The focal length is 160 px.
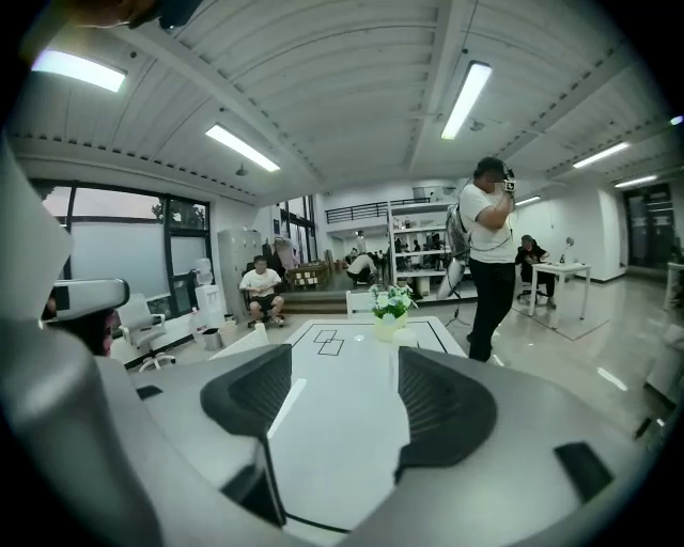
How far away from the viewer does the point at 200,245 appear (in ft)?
8.515

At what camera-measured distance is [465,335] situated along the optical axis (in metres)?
1.582

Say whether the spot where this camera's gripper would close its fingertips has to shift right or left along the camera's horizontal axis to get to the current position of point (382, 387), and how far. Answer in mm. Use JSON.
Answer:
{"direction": "right", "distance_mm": 95}

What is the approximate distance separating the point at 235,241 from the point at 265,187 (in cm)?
151.8

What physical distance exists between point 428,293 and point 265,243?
389.6 centimetres

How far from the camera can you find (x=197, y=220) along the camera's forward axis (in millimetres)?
2500

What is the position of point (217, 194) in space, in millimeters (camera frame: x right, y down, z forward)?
(-2591, -1558, 2654)

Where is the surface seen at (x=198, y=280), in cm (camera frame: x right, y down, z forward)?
(-234.6, 16.6, 209.4)

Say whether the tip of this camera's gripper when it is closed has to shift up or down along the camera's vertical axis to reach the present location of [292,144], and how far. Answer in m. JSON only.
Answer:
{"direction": "up", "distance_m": 1.952}

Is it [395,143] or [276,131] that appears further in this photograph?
[395,143]

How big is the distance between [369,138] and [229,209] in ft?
10.273

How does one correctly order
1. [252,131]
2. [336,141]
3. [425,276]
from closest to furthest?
[252,131] < [336,141] < [425,276]

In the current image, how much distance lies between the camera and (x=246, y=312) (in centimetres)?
283.4

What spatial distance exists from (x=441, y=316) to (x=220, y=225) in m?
4.416

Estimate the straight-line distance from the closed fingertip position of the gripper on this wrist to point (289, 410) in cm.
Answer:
30.1

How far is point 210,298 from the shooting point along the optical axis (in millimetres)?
2158

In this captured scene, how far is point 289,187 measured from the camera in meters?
3.494

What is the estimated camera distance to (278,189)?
3.561m

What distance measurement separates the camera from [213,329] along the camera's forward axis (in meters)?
1.865

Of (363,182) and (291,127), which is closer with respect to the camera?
(291,127)

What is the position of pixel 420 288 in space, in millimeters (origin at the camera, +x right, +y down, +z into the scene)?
(1414, 342, 2759)

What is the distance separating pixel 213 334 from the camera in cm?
174.1

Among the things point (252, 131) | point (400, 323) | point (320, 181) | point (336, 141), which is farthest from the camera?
point (320, 181)

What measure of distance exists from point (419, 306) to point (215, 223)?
433.0 centimetres

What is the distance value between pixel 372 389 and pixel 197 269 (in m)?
3.018

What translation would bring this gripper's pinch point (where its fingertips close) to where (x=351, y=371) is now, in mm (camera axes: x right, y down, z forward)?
(28, 210, 272)

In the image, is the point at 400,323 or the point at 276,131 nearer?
the point at 400,323
